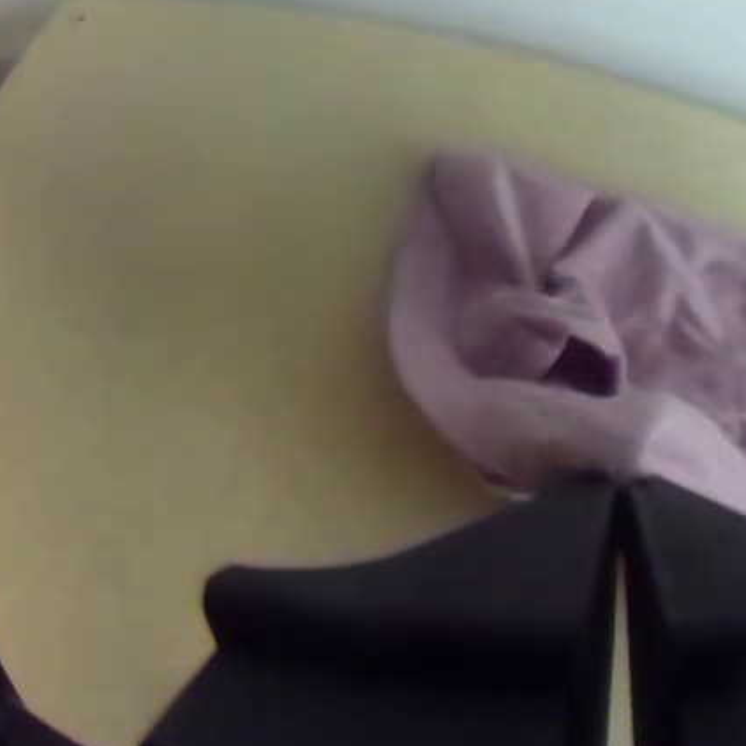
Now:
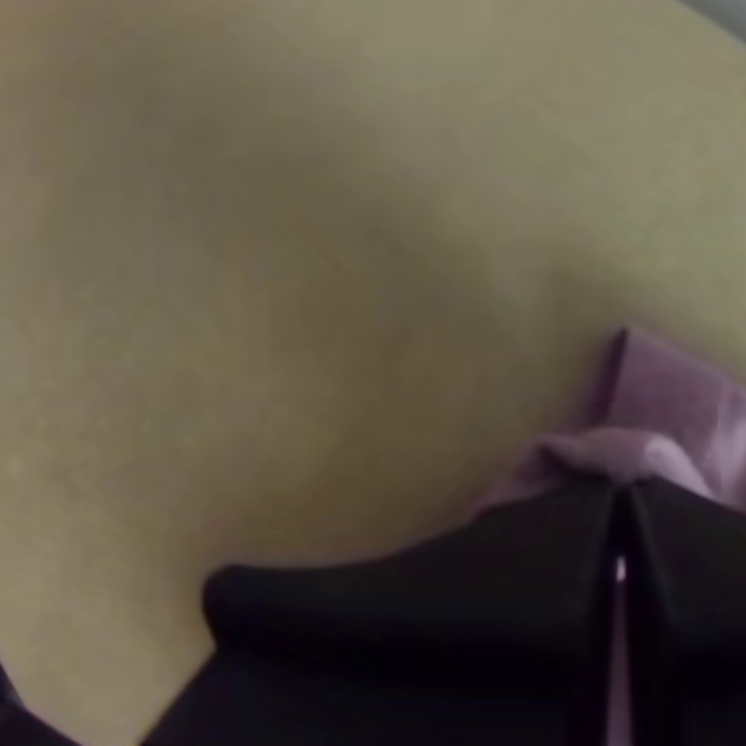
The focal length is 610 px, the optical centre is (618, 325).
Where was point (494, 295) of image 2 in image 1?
[366, 157]
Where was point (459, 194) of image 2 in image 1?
[342, 126]
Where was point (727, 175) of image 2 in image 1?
[464, 96]
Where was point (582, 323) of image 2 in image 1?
[407, 160]
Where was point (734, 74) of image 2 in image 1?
[461, 55]
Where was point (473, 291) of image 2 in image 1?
[357, 157]
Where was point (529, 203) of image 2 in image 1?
[373, 124]
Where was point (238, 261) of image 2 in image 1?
[256, 165]
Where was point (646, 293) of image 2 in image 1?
[433, 145]
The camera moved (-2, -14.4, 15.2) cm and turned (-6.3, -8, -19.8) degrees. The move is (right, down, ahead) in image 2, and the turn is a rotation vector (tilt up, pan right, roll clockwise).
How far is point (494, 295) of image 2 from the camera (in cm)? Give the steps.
Match in image 1: (366, 157)
Lens distortion: too large to triangulate
Depth by eye ≈ 13.6 cm
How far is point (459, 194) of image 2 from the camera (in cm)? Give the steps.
Match in image 1: (342, 126)
Lens distortion: too large to triangulate
Depth by eye ≈ 13.7 cm
